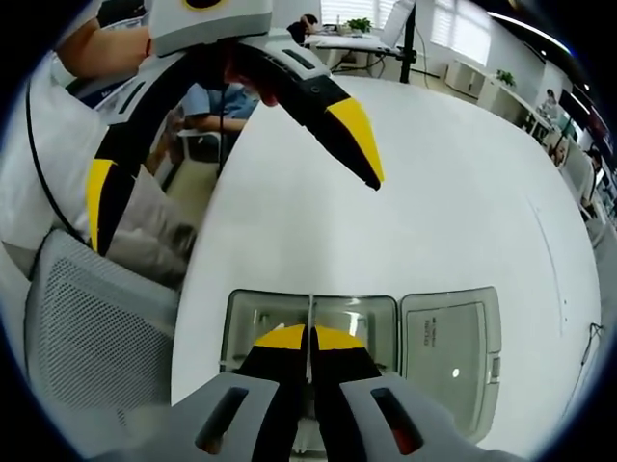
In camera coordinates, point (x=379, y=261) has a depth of one hundred eighty-eight millimetres.
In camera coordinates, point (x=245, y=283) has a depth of one hundred eighty-four millimetres.
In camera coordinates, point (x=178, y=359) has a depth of one hundred forty-four millimetres.
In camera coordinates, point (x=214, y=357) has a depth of one hundred forty-eight millimetres.
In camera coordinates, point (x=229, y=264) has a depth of one hundred ninety-four millimetres.
